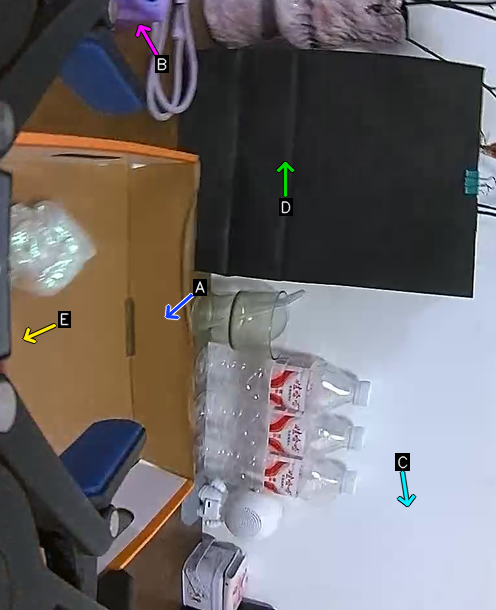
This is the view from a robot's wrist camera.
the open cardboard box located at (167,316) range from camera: 45 cm
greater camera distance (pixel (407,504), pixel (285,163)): Pixel (407,504)
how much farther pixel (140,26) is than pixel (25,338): 6 cm
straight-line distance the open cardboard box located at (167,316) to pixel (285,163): 20 cm
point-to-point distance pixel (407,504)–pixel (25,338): 53 cm
